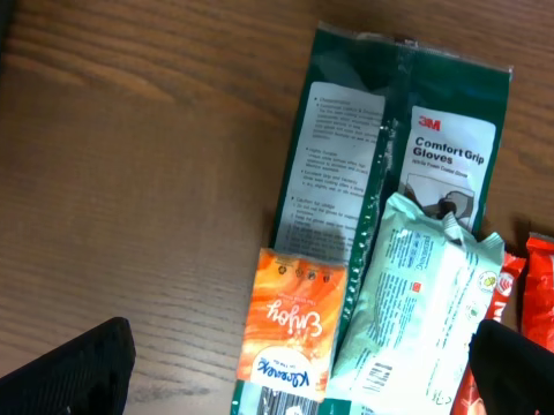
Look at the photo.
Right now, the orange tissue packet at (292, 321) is 11.0 cm from the gripper tips.
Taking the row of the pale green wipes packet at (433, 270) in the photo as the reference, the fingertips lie below it.
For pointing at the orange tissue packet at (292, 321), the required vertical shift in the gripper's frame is down.
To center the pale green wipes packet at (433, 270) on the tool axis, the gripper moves 7.6 cm to the right and 5.2 cm down.
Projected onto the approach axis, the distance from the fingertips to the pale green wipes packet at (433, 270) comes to 10.3 cm.
